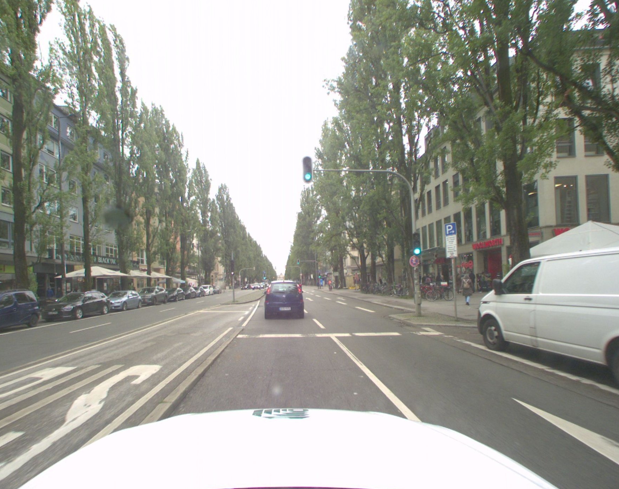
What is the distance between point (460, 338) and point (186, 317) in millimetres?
10989

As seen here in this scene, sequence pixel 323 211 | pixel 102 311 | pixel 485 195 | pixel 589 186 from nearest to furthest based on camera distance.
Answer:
pixel 485 195 < pixel 102 311 < pixel 589 186 < pixel 323 211

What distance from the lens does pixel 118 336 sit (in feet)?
30.2

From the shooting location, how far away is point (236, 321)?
42.9 ft

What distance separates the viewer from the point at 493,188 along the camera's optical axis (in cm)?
1552

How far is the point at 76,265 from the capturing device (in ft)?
107

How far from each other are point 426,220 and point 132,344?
3773 centimetres

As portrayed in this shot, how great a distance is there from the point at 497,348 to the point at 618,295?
2.91 metres

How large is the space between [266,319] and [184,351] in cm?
680

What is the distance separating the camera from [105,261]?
124 ft

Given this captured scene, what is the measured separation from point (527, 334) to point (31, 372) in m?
8.78

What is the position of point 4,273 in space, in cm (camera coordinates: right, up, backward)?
(-2419, -224, -2470)

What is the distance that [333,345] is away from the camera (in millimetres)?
7931

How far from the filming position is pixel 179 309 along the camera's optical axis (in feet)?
71.4

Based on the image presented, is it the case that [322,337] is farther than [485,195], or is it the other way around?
[485,195]

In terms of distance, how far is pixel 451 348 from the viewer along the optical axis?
7.65 m

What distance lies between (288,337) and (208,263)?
66.1m

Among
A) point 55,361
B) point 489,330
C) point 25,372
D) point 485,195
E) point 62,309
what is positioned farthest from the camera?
point 62,309

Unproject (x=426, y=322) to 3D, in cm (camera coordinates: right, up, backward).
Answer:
(377, -257, -1151)

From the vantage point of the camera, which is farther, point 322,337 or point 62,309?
point 62,309

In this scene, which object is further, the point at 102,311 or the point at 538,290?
the point at 102,311

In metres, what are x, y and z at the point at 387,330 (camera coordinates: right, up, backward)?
(2.31, -2.60, -10.51)

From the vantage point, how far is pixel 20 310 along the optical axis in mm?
13187
